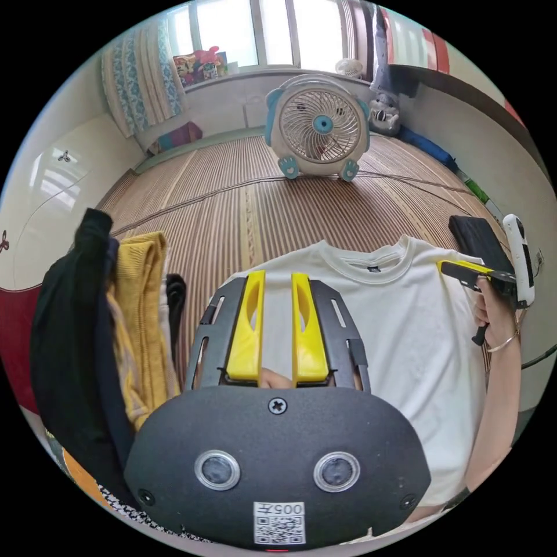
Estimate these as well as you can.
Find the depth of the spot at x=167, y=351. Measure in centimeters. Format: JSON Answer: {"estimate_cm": 18.4}
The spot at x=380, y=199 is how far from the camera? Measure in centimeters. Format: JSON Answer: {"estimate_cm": 45.0}
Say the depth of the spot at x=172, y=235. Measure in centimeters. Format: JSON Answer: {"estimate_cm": 42.6}
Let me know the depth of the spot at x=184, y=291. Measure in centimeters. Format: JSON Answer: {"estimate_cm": 31.5}
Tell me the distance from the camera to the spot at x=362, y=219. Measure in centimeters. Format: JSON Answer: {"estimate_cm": 40.8}
